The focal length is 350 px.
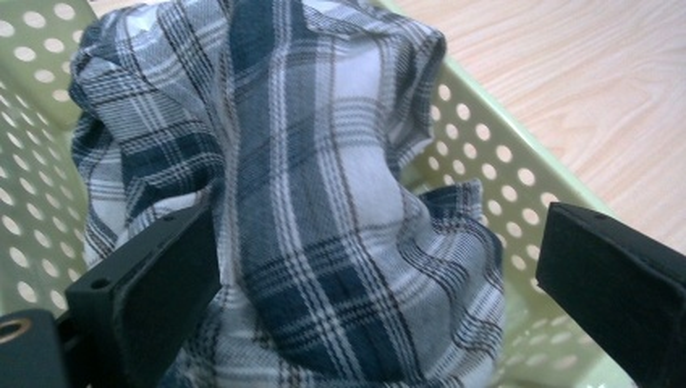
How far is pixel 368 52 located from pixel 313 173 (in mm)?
54

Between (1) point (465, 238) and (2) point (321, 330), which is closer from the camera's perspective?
(2) point (321, 330)

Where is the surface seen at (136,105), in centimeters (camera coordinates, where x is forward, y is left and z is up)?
(14.4, 8.5, 3.7)

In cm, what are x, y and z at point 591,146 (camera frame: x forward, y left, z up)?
(26.1, -18.6, 3.6)

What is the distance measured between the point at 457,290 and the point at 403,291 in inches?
0.90

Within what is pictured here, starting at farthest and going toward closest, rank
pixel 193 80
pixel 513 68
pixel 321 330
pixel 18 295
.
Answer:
pixel 513 68
pixel 193 80
pixel 18 295
pixel 321 330

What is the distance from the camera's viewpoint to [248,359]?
9.8 centimetres

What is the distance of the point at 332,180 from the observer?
9.7 cm

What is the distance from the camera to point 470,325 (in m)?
0.117

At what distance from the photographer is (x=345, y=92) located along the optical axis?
105 millimetres

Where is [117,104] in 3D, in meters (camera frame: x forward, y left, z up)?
(0.140, 0.091, 0.036)

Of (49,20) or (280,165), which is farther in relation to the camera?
(49,20)

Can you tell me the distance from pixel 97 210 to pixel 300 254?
0.117 meters

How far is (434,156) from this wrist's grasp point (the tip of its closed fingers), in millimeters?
112

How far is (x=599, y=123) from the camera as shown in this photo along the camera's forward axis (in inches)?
10.72

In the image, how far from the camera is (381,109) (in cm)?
10.9

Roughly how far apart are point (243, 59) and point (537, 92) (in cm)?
24.7

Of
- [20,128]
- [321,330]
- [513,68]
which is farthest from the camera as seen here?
[513,68]

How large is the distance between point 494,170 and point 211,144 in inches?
5.52

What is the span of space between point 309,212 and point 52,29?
0.685 feet

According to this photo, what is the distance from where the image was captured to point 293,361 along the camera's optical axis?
0.096m

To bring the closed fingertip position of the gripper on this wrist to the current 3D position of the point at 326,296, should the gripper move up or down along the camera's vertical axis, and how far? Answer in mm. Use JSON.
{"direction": "down", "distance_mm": 20}

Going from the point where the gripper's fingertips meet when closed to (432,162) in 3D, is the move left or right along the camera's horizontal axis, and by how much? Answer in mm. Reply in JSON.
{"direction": "right", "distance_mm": 45}

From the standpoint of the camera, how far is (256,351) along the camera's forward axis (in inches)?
3.89

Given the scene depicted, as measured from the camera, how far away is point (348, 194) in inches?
3.78

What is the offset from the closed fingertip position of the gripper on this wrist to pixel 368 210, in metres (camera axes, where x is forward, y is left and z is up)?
(-0.017, 0.003, 0.003)

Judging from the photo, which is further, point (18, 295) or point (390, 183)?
point (18, 295)
